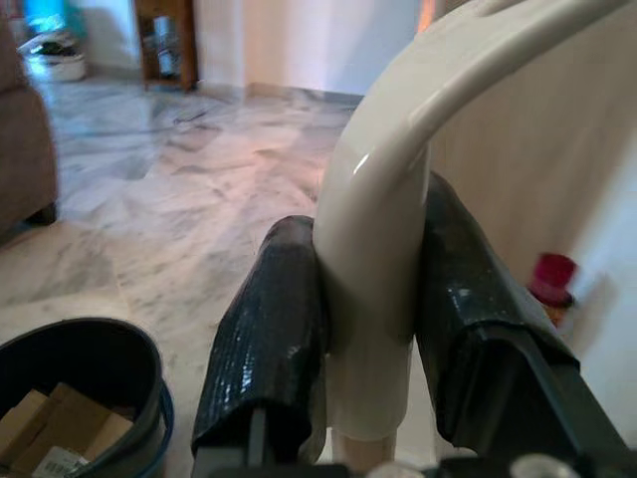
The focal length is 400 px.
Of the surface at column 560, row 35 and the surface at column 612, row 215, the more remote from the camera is the surface at column 612, row 215.
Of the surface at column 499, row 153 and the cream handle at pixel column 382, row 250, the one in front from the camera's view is the cream handle at pixel column 382, row 250.
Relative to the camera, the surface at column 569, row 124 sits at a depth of 0.87m.
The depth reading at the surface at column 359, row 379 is 0.08m.
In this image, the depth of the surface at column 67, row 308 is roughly 1.05m.
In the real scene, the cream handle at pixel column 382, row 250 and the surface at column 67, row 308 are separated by 1.20m, point to point.
